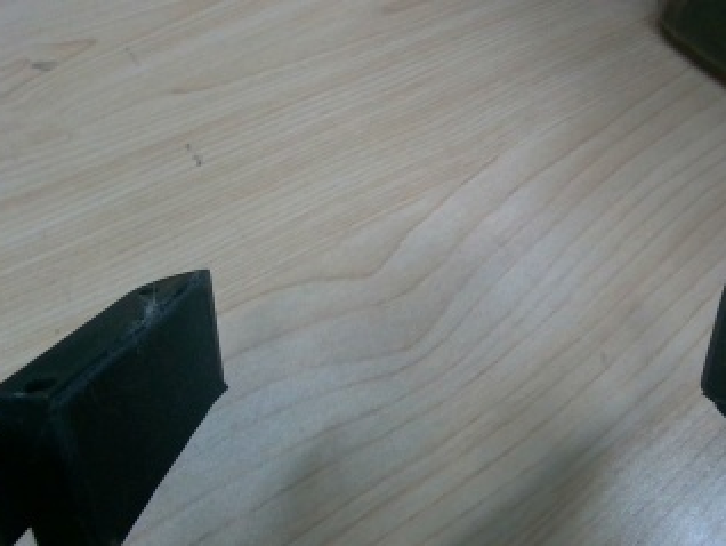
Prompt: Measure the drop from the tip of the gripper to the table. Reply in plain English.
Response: I'd estimate 2.2 cm.

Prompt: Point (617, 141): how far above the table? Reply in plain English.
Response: It's 0.0 cm up.

